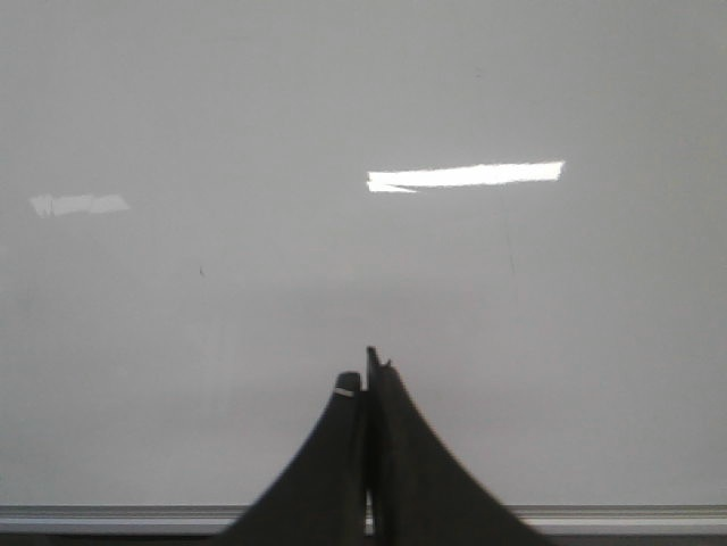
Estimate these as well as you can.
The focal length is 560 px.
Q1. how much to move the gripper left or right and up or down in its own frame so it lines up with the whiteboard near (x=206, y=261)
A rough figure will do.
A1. 10 centimetres to the left, then 6 centimetres down

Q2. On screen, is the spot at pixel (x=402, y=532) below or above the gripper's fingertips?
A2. below

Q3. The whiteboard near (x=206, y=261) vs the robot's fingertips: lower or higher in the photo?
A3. higher

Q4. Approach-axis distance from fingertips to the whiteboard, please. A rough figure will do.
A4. 24 centimetres

